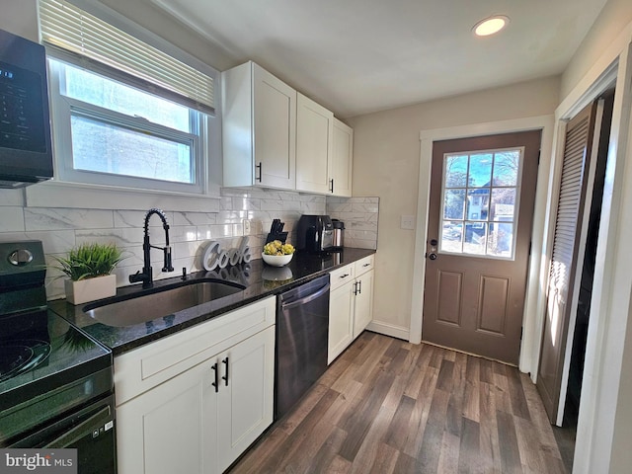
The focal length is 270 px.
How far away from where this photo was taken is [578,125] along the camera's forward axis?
65.3 inches

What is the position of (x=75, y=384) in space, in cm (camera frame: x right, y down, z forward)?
(-63, 39, 71)

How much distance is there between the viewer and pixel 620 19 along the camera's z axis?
120cm

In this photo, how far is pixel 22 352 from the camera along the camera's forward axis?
0.77 meters

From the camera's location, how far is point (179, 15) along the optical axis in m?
1.46

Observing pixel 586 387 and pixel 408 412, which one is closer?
pixel 586 387

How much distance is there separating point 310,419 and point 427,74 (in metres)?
2.55

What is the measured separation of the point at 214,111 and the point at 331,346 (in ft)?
6.15

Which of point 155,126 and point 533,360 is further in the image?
point 533,360

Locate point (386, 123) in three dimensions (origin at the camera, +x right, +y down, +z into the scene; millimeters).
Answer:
(711, -1138, 2713)

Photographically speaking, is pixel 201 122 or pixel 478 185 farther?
pixel 478 185

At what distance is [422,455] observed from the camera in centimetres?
146

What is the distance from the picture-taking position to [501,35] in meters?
1.56

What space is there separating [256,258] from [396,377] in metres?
1.47

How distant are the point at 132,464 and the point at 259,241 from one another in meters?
1.53

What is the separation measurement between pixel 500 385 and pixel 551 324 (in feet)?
2.04

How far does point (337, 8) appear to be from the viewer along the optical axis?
1384mm

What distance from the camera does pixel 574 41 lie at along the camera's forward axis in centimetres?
161

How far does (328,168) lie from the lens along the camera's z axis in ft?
8.19

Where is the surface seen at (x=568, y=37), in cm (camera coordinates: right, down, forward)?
(146, -116, 156)

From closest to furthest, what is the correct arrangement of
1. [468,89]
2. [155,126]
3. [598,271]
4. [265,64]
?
[598,271] < [155,126] < [265,64] < [468,89]

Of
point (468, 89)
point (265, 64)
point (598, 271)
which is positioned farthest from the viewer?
point (468, 89)

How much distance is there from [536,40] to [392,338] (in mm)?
2564
